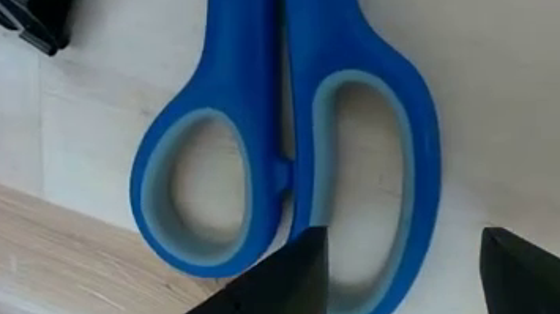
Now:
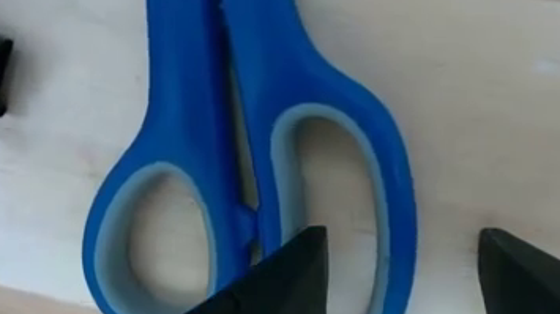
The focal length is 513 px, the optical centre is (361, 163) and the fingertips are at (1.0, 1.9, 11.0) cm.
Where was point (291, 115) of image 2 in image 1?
[334, 79]
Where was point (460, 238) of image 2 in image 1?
[479, 210]
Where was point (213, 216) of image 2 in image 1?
[252, 165]
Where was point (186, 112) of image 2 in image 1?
[236, 65]
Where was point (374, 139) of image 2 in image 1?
[410, 110]
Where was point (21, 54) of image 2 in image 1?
out of view
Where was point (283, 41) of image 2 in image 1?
[334, 8]
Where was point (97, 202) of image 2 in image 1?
[146, 139]
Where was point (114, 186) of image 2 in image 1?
[163, 127]
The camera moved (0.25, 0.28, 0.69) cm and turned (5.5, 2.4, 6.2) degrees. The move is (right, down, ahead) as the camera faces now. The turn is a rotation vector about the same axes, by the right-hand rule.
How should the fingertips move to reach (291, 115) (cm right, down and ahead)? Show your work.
Same point in image 1: (334, 79)
Lens distortion: small
Without the rotation = (334, 79) rotated by (-5.5, -2.4, -6.2) degrees = (307, 133)
Shift in y = 133 - 115 = 18 px
Pixels from centre = 133 - 163 = -30 px
Depth = (focal length · move down - pixels from centre · move ahead) / shift = (513 · 0.28 - (-30) · 0.69) / 18 = (143.64 - (-20.7)) / 18 = 164.34 / 18 = 9.1 cm
Right of the camera = (x - centre x) · depth / focal length = (291 - 361) · 9.1 / 513 = -1.2 cm
Down from the camera = (y - centre y) · depth / focal length = (115 - 163) · 9.1 / 513 = -0.9 cm
From the fingertips = (right, down, depth) - fingertips = (-1.2, -0.9, 9.1) - (1.0, 1.9, 11.0) = (-2.2, -2.8, -1.9) cm
Would closing now pinch that exact spot? no
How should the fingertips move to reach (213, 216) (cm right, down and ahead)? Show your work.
Same point in image 1: (252, 165)
Lens distortion: small
Without the rotation = (252, 165) rotated by (-5.5, -2.4, -6.2) degrees = (232, 228)
Shift in x = 232 - 213 = 19 px
Pixels from centre = 232 - 361 = -129 px
Depth = (focal length · move right - pixels from centre · move ahead) / shift = (513 · 0.25 - (-129) · 0.69) / 19 = (128.25 - (-89.01)) / 19 = 217.26 / 19 = 11.4 cm
Right of the camera = (x - centre x) · depth / focal length = (213 - 361) · 11.4 / 513 = -3.3 cm
Down from the camera = (y - centre y) · depth / focal length = (216 - 163) · 11.4 / 513 = 1.2 cm
From the fingertips = (right, down, depth) - fingertips = (-3.3, 1.2, 11.4) - (1.0, 1.9, 11.0) = (-4.3, -0.7, 0.4) cm
Would closing now pinch that exact spot? maybe
